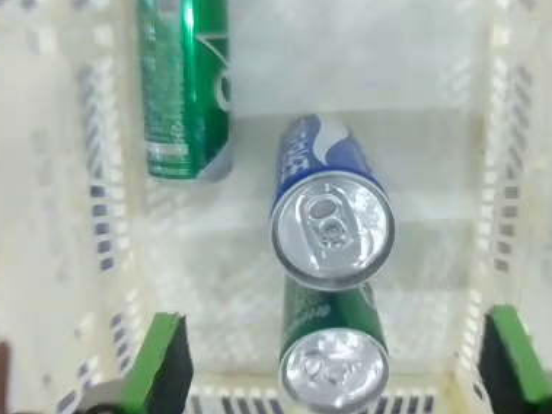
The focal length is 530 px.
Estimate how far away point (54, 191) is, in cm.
22.7
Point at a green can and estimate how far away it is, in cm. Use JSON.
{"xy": [187, 61], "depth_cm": 26.7}
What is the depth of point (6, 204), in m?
0.18
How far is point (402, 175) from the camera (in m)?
0.34
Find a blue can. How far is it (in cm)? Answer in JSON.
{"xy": [329, 206], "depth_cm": 20.6}
